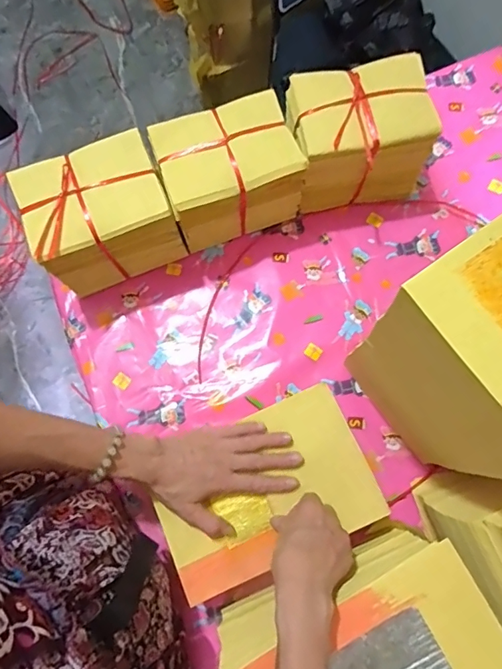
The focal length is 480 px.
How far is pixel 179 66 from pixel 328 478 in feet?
5.070

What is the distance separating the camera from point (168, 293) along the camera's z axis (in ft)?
2.182

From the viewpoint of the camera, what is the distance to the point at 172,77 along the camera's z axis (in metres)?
1.607

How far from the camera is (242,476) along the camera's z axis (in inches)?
20.90

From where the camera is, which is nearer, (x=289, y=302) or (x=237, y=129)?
(x=237, y=129)

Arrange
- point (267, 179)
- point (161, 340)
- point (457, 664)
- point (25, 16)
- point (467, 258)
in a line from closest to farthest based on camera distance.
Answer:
1. point (467, 258)
2. point (457, 664)
3. point (267, 179)
4. point (161, 340)
5. point (25, 16)

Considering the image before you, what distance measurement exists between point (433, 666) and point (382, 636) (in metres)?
0.050

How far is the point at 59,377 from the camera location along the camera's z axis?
1.409 m

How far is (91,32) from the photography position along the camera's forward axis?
1.638 m

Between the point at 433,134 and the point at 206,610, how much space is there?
2.031 ft

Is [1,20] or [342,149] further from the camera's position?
[1,20]

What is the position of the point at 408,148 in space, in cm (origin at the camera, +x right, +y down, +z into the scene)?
(18.9, -22.4, 57.4)

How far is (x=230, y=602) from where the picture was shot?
0.562 m

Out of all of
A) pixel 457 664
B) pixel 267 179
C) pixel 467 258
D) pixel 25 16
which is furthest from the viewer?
pixel 25 16

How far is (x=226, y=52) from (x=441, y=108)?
0.891m

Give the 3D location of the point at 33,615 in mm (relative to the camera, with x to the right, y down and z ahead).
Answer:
(-128, 166, 281)

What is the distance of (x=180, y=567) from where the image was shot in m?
0.516

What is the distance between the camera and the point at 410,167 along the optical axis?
1.997ft

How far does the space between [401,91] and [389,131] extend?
54mm

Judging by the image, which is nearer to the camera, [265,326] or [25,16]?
[265,326]

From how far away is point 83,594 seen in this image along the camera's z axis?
387mm

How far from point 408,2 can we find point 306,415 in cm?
99.6

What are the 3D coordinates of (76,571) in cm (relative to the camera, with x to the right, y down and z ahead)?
(-14.7, 19.9, 40.0)
